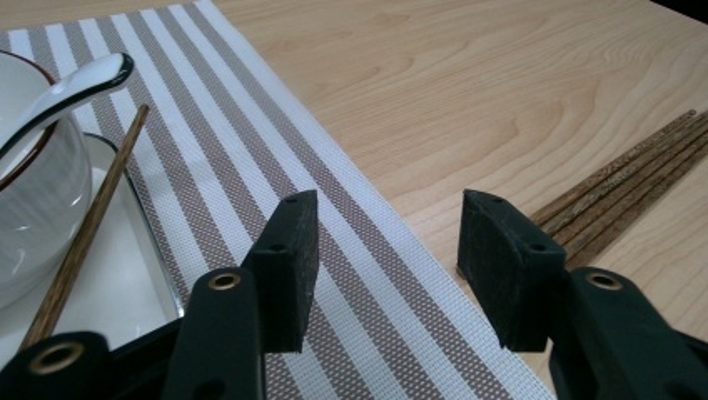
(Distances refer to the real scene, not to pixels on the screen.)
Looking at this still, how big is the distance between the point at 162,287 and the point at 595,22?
0.447 meters

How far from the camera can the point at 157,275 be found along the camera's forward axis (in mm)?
154

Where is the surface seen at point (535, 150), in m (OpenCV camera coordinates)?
(0.116, -0.032, 0.233)

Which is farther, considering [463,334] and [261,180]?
[261,180]

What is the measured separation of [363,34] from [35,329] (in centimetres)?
29.0

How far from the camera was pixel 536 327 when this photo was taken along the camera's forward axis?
0.073 m

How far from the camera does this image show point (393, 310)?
0.158 meters

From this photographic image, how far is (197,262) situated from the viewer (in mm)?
165

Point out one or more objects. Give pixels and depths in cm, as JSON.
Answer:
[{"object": "chopsticks", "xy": [635, 182], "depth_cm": 21.5}, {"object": "placemat", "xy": [251, 167], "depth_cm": 20.3}, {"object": "white spoon", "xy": [75, 89], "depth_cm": 10.6}]

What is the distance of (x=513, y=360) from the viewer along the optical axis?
148mm

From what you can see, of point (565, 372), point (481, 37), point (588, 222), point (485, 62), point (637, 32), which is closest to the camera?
point (565, 372)

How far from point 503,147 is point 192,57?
0.755 feet

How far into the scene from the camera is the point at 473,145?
9.10 inches

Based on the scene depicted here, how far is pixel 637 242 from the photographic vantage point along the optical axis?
0.192 meters

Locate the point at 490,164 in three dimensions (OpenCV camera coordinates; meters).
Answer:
(0.083, -0.022, 0.221)

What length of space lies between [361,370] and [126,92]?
0.742 ft

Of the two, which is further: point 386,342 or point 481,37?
point 481,37

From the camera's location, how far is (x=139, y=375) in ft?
0.200
